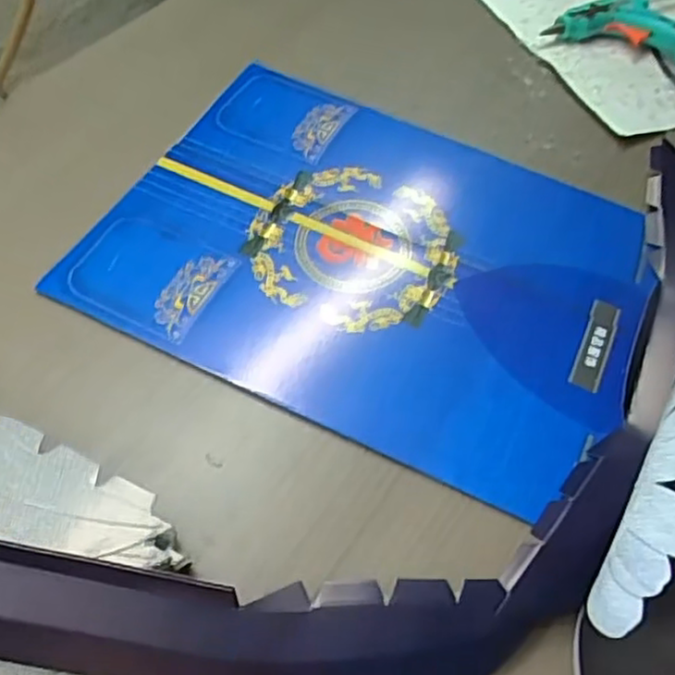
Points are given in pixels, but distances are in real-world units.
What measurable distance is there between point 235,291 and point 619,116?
388 mm

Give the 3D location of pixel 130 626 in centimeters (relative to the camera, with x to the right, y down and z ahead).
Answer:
(-9.8, 13.7, 33.0)

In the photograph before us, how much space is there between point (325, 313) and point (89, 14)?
0.550 metres

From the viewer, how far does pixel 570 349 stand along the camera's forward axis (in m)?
0.467

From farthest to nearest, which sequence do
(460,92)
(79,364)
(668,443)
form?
(460,92)
(79,364)
(668,443)

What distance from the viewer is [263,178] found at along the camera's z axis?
1.757 ft

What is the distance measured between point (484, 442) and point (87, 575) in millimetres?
232

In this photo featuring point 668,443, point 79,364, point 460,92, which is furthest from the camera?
point 460,92

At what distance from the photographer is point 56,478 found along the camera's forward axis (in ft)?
1.189

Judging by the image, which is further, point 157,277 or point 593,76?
point 593,76

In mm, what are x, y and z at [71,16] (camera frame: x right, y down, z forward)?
(-291, -352, 774)

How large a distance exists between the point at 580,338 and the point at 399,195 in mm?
174

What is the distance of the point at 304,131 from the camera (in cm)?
56.6

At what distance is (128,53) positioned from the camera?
24.80 inches

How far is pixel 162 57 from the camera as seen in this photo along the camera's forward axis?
0.644 m

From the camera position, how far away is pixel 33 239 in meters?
0.557

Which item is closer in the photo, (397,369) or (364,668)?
(364,668)

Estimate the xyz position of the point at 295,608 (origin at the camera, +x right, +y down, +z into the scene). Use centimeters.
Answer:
(-2.1, 13.4, 34.3)

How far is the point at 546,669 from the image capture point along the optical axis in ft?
1.131

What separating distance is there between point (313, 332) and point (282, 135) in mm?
196

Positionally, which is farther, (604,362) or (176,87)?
(176,87)

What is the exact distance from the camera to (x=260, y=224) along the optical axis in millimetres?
506

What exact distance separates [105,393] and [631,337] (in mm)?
348
